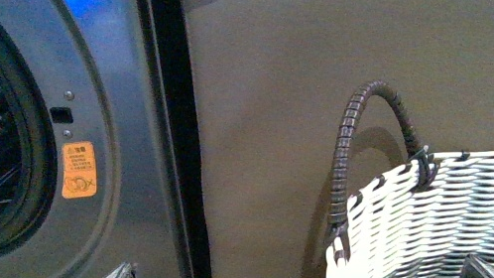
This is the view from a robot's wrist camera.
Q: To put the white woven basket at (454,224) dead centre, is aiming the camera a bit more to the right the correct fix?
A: yes
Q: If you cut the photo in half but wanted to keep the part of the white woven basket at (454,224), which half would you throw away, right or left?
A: left
